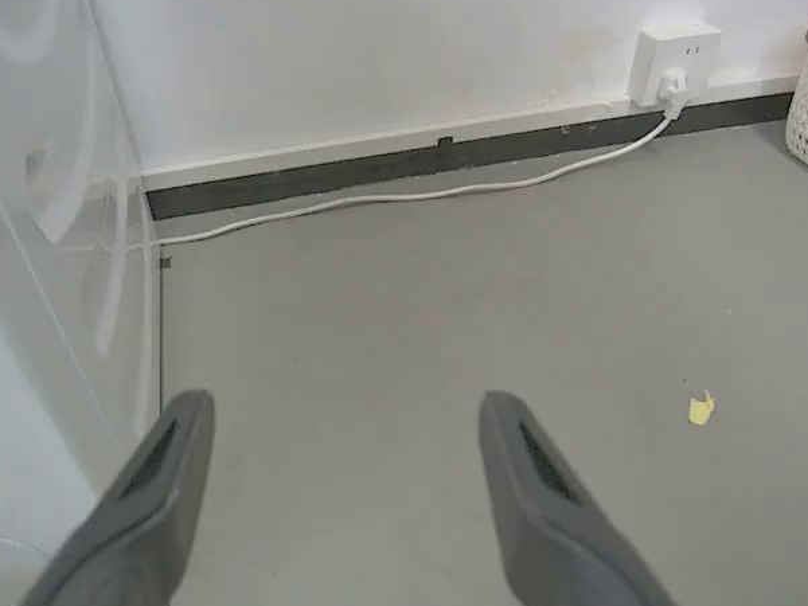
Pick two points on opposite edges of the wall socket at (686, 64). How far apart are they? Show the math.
Actual size ≈ 10.5 cm
Edge pixels: (634, 61), (715, 66)
Apparent size = √((715 - 634)² + (66 - 61)²) = 81 px
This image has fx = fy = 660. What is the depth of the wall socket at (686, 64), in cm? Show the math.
Depth = focal length × actual size / apparent size = 660 × 10.5 / 81 = 85.6 cm
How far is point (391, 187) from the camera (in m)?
0.863
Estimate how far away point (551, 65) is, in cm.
81.3
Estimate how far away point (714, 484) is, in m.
0.549
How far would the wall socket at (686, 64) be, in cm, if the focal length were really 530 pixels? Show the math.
Depth = focal length × actual size / apparent size = 530 × 10.5 / 81 = 68.7 cm
